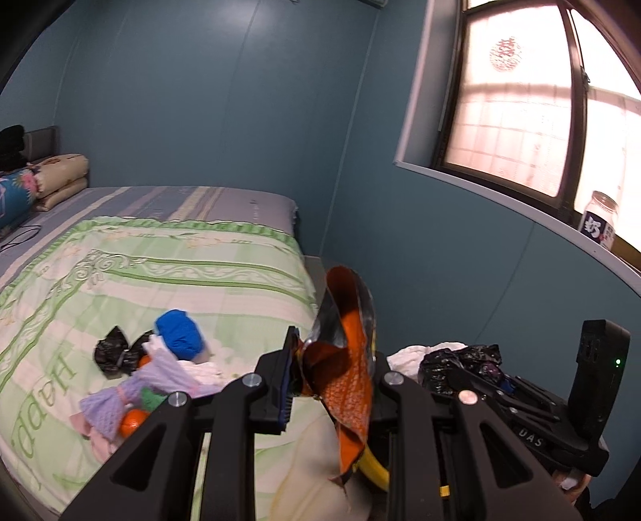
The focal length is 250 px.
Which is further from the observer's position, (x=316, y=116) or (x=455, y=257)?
(x=316, y=116)

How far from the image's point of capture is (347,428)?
0.072m

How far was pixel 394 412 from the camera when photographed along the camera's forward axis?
67mm

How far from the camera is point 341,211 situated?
5.069ft

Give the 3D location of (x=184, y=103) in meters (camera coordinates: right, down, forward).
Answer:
(-0.931, -1.162, 1.199)

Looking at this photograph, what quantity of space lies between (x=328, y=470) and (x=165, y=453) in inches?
11.76

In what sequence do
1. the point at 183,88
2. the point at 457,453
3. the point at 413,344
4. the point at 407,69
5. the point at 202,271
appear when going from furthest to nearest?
1. the point at 183,88
2. the point at 407,69
3. the point at 413,344
4. the point at 202,271
5. the point at 457,453

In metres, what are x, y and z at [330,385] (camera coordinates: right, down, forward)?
(0.004, 0.041, 0.083)

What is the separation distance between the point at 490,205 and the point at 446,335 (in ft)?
1.124

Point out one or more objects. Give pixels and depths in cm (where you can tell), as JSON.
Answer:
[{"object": "jar", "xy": [601, 219]}, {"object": "small black bag", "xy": [114, 353]}, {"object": "green quilt", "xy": [180, 273], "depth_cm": 54.6}, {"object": "crumpled orange snack wrapper", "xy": [345, 381], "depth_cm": 8.0}]

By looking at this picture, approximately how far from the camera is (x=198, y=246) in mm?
663

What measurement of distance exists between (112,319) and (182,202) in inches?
39.42

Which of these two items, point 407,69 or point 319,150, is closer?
point 407,69

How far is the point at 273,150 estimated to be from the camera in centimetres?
151.0

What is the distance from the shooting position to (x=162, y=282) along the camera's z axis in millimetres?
504

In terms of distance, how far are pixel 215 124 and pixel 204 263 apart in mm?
1292

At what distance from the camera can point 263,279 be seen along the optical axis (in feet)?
1.894

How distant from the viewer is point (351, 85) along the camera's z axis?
133.5 centimetres
